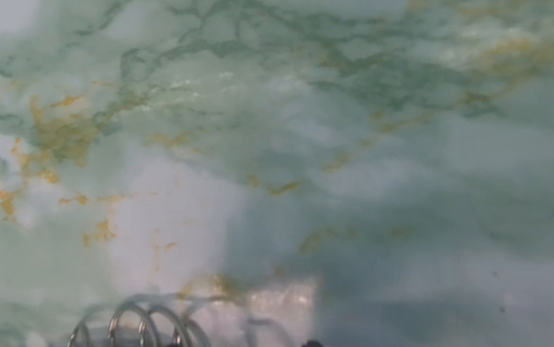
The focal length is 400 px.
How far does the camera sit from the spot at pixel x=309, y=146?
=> Close to 9.0 centimetres.
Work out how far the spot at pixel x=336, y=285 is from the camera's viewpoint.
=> It's about 10.1 centimetres away.
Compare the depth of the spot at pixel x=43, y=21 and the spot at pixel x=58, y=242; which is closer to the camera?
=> The spot at pixel x=43, y=21, by the look of it.
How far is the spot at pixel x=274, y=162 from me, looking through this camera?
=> Depth: 9.3 centimetres.
